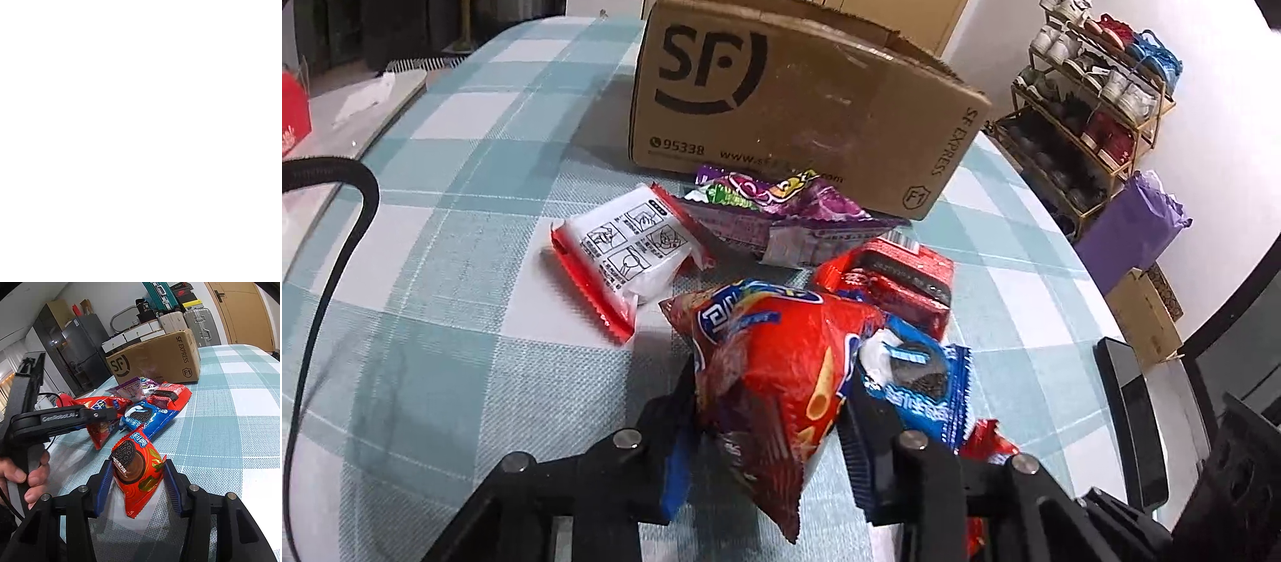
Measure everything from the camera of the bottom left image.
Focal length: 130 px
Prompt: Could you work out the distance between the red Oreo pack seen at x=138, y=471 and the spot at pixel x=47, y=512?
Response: 80 millimetres

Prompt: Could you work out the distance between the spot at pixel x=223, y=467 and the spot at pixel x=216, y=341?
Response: 1725 millimetres

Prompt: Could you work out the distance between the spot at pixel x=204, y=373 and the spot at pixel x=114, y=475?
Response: 272 millimetres

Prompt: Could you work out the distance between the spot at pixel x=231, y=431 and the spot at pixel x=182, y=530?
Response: 114 millimetres

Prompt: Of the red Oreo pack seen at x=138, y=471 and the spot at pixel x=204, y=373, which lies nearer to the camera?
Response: The red Oreo pack seen at x=138, y=471

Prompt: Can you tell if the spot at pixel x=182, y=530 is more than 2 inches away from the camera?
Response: Yes

